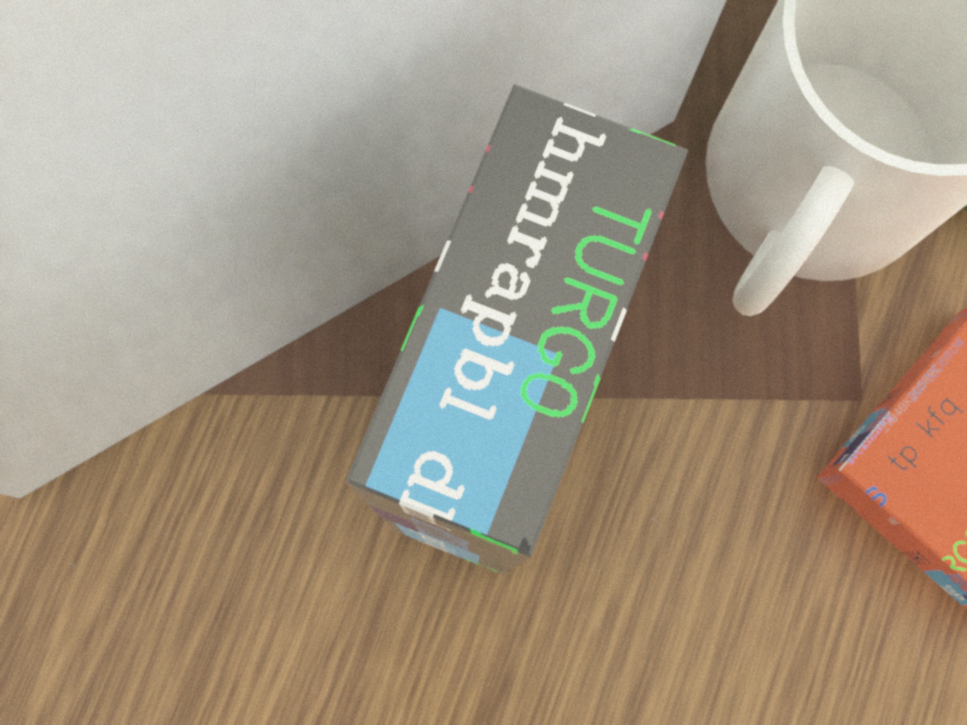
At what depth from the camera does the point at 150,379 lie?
0.362 m

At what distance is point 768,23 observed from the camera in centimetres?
34.7

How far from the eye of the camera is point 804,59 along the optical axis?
16.72 inches

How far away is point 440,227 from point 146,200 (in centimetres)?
14.8

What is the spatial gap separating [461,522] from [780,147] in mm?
176

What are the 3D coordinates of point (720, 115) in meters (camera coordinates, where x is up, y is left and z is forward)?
(0.086, -0.082, 0.413)

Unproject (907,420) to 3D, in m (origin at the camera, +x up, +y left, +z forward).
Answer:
(-0.019, -0.136, 0.381)

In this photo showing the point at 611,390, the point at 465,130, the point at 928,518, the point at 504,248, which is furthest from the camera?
the point at 611,390

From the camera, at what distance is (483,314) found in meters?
0.238

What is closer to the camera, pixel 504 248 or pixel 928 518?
pixel 504 248

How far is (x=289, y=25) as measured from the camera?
22.0cm

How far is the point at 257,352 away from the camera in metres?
0.399

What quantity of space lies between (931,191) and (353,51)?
0.172 m

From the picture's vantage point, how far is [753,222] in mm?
398

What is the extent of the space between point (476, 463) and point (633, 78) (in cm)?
17.2

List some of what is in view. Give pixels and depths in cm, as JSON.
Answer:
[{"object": "box", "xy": [515, 330], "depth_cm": 23.7}]

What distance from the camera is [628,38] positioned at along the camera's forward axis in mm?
325

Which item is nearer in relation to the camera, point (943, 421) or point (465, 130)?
point (465, 130)
